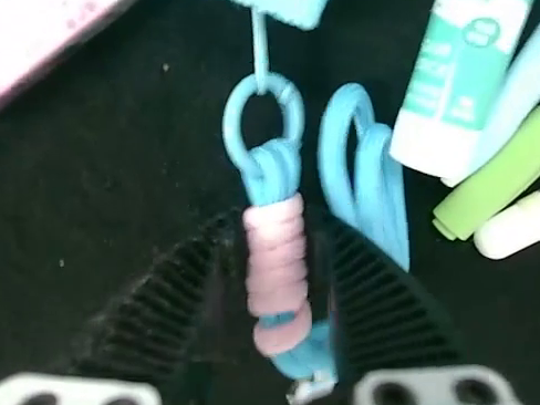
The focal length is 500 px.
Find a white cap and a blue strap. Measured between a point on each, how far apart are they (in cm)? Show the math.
White cap: at (507, 232), depth ≈ 13.7 cm
Blue strap: at (372, 207), depth ≈ 12.6 cm
Offset in the image plane ≈ 3.9 cm
Depth offset = 13.7 - 12.6 = 1.1 cm
Distance = sqrt(offset in the image plane^2 + depth offset^2) = sqrt(3.9^2 + 1.1^2) = 4.1 cm
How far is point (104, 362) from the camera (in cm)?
8.2
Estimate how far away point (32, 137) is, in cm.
13.6
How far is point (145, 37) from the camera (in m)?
0.128
